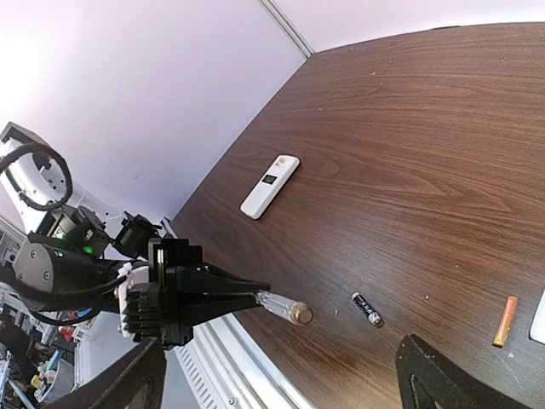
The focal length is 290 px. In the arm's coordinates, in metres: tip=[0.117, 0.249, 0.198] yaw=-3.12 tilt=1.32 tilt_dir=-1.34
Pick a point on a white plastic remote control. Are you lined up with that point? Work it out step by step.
White plastic remote control: pixel (284, 165)
Spot straight below the gripper: (417, 393)
Error right in the picture ≈ -0.113 m
Error up in the picture ≈ 0.396 m
Picture right, in the arm's axes = (cos(yaw), sin(yaw)) = (cos(-3.12), sin(-3.12)) = (-1.000, -0.022)
Picture up, in the arm's axes = (-sin(yaw), cos(yaw)) = (0.022, -1.000)
Move = error right * picture right + error up * picture up = -0.113 * (-1.000, -0.022) + 0.396 * (0.022, -1.000) = (0.122, -0.394) m
Target = tip + move = (0.117, 0.249) + (0.122, -0.394) = (0.239, -0.145) m
Distance to move = sqrt(0.122^2 + (-0.394)^2) = 0.412 m
Lined up (within 0.02 m)? 0.412 >= 0.02, so no
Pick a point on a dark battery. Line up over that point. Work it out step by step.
Dark battery: pixel (373, 317)
Spot straight below the gripper: (417, 393)
Error right in the picture ≈ -0.025 m
Error up in the picture ≈ 0.084 m
Picture right, in the arm's axes = (cos(yaw), sin(yaw)) = (cos(-3.12), sin(-3.12)) = (-1.000, -0.022)
Picture up, in the arm's axes = (-sin(yaw), cos(yaw)) = (0.022, -1.000)
Move = error right * picture right + error up * picture up = -0.025 * (-1.000, -0.022) + 0.084 * (0.022, -1.000) = (0.027, -0.083) m
Target = tip + move = (0.117, 0.249) + (0.027, -0.083) = (0.144, 0.166) m
Distance to move = sqrt(0.027^2 + (-0.083)^2) = 0.087 m
Lined up to begin with (within 0.02 m)? 0.087 >= 0.02, so no
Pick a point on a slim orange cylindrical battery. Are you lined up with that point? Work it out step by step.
Slim orange cylindrical battery: pixel (509, 310)
Spot straight below the gripper: (417, 393)
Error right in the picture ≈ 0.098 m
Error up in the picture ≈ 0.037 m
Picture right, in the arm's axes = (cos(yaw), sin(yaw)) = (cos(-3.12), sin(-3.12)) = (-1.000, -0.022)
Picture up, in the arm's axes = (-sin(yaw), cos(yaw)) = (0.022, -1.000)
Move = error right * picture right + error up * picture up = 0.098 * (-1.000, -0.022) + 0.037 * (0.022, -1.000) = (-0.097, -0.039) m
Target = tip + move = (0.117, 0.249) + (-0.097, -0.039) = (0.020, 0.210) m
Distance to move = sqrt((-0.097)^2 + (-0.039)^2) = 0.105 m
Lined up (within 0.02 m)? 0.105 >= 0.02, so no
